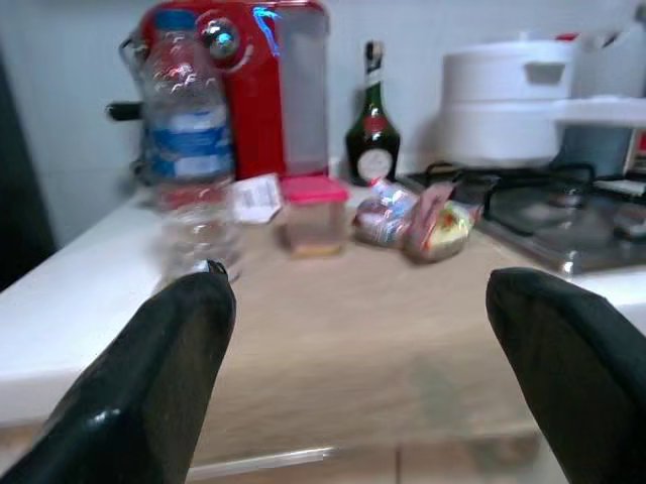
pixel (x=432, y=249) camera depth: 36.5cm
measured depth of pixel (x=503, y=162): 59.7cm
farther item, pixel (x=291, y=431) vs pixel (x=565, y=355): Pixel (x=291, y=431)
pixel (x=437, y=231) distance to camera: 37.7cm
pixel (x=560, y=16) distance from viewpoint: 82.5cm
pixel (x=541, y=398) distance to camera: 8.0cm
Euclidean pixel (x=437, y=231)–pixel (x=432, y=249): 2.1cm
